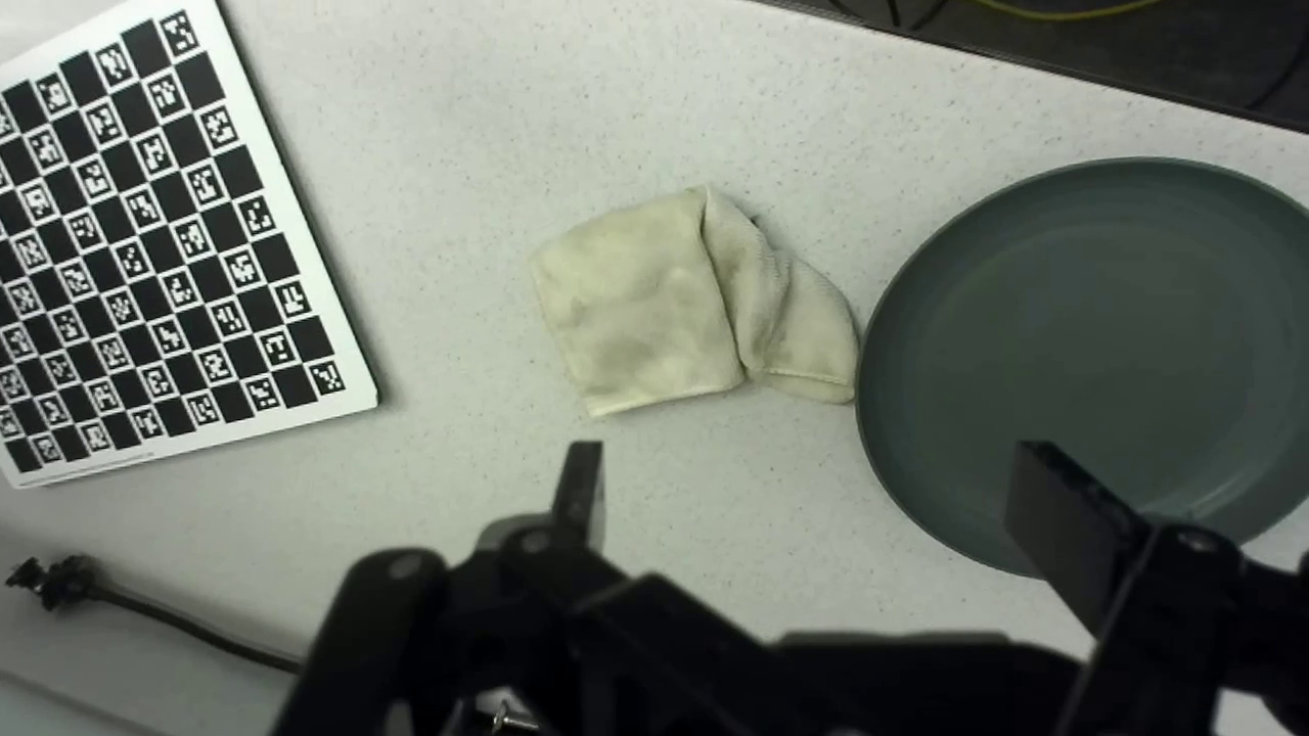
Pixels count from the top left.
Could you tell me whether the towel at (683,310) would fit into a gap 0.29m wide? yes
